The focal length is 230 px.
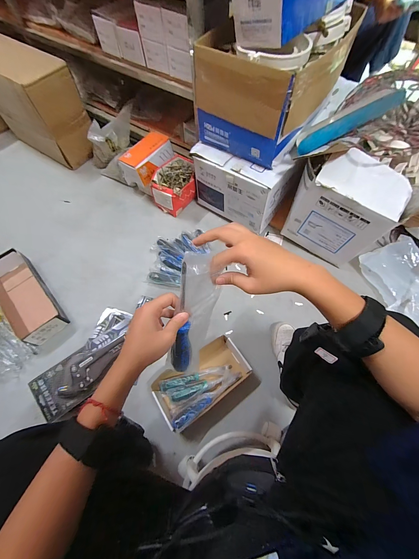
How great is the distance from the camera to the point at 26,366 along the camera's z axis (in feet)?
2.234

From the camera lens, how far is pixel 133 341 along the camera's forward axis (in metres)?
0.274

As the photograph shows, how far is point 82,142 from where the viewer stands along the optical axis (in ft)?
3.341

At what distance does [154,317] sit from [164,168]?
2.539ft

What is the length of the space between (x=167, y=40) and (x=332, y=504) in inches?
40.55

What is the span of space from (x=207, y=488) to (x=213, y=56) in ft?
2.718

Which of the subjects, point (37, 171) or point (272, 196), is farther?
point (37, 171)

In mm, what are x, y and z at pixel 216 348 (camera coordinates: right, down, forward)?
(21, 209, 697)

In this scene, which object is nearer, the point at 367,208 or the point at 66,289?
the point at 367,208

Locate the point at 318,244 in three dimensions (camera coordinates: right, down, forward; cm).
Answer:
(37.5, -12.0, 79.7)

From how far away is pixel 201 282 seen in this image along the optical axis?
11.73 inches

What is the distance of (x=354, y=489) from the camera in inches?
9.93

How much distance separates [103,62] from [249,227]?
77.1 centimetres

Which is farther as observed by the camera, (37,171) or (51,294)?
(37,171)

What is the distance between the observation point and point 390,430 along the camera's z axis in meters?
0.246

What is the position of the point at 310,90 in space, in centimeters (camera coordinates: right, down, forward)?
(24.4, -45.6, 57.3)

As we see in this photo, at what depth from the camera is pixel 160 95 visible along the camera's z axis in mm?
989

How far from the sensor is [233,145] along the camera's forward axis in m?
0.715

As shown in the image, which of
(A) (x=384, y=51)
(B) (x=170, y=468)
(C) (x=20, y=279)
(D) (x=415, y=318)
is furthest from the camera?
(A) (x=384, y=51)

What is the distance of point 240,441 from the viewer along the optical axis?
558 millimetres

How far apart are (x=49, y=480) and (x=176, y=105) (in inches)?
46.77

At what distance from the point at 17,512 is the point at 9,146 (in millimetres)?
1521

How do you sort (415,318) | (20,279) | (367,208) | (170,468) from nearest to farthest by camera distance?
(170,468), (367,208), (415,318), (20,279)
